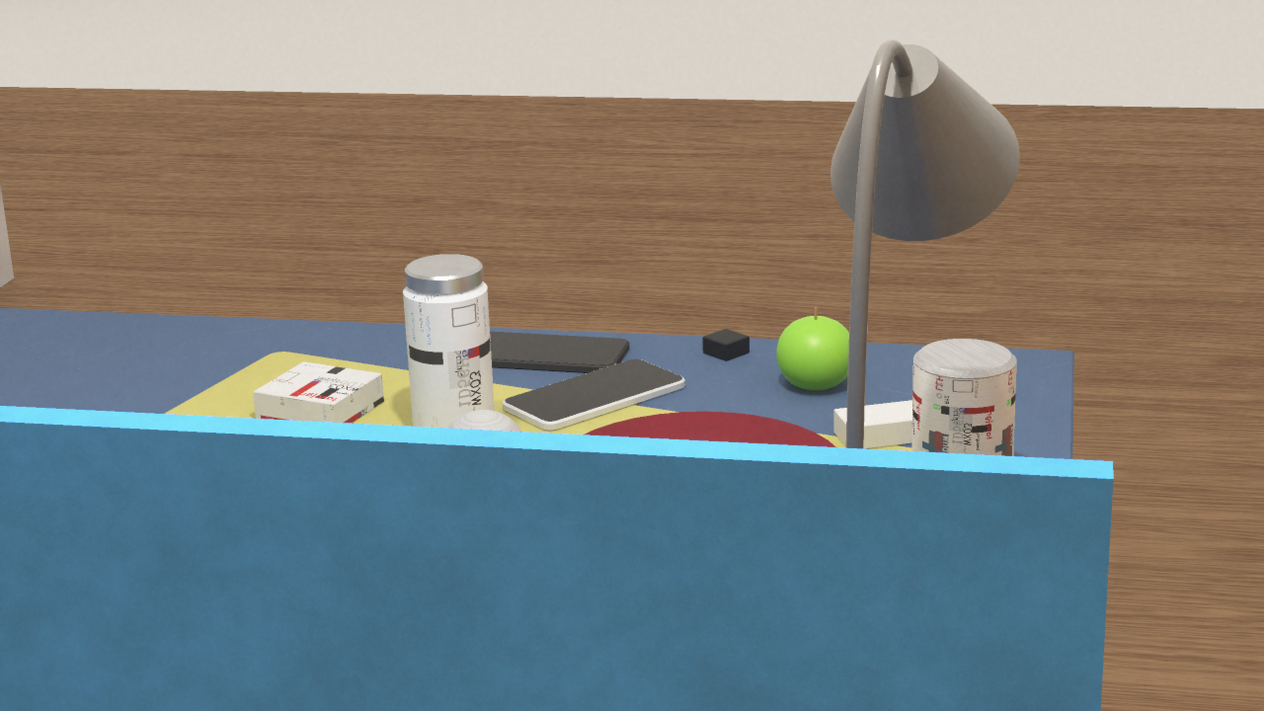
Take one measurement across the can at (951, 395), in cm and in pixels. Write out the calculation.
Actual span: about 7.2 cm
Opposite edges: (913, 394), (1015, 398)
Span in the image = sqrt((1015 - 913)^2 + (398 - 394)^2) = 102 px
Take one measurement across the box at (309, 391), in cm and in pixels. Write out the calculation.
Actual span: about 10.4 cm
Opposite edges: (257, 389), (383, 395)
Span in the image = sqrt((383 - 257)^2 + (395 - 389)^2) = 126 px
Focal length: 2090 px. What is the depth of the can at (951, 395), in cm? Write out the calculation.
Depth = focal length * actual span / span in the image = 2090 * 7.2 / 102 = 147.5 cm
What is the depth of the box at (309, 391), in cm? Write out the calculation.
Depth = focal length * actual span / span in the image = 2090 * 10.4 / 126 = 172.5 cm
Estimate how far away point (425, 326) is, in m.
1.624
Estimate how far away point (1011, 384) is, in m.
1.500
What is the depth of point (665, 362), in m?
1.826
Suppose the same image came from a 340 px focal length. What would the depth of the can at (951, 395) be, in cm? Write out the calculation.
Depth = focal length * actual span / span in the image = 340 * 7.2 / 102 = 24.0 cm
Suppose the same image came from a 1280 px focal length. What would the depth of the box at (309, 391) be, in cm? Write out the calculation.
Depth = focal length * actual span / span in the image = 1280 * 10.4 / 126 = 105.7 cm
